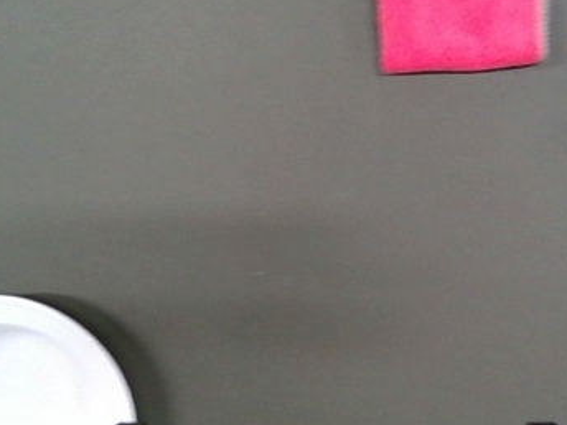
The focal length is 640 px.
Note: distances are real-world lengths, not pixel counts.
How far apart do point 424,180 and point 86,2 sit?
304 millimetres

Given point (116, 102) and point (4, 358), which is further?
point (4, 358)

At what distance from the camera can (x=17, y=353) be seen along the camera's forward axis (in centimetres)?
62.6

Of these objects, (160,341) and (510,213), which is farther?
(160,341)

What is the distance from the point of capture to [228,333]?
57.9 cm

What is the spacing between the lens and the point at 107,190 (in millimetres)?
571

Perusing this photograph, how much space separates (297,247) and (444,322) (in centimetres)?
13.9

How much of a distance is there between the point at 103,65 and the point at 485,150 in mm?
316

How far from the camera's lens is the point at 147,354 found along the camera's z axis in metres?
0.60

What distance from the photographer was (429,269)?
1.697 ft

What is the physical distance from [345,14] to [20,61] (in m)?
0.27

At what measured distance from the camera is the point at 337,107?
0.50 m

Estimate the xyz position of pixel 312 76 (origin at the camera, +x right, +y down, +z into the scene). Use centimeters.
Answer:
(2.3, -10.6, 50.1)

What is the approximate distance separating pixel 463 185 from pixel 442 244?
52 mm

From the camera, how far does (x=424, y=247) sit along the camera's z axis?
0.51 m

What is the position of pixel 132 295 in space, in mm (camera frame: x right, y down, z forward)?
(-133, 75, 593)

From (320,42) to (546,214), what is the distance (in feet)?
0.73

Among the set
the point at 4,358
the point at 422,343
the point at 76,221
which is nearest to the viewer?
the point at 422,343

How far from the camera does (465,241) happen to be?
19.85 inches

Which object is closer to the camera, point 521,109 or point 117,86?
point 521,109

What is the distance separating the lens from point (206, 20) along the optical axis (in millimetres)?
511

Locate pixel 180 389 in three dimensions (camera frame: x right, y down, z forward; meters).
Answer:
(-0.094, 0.164, 0.606)

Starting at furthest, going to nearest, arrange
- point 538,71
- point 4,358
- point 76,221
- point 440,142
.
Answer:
point 4,358 > point 76,221 > point 440,142 > point 538,71
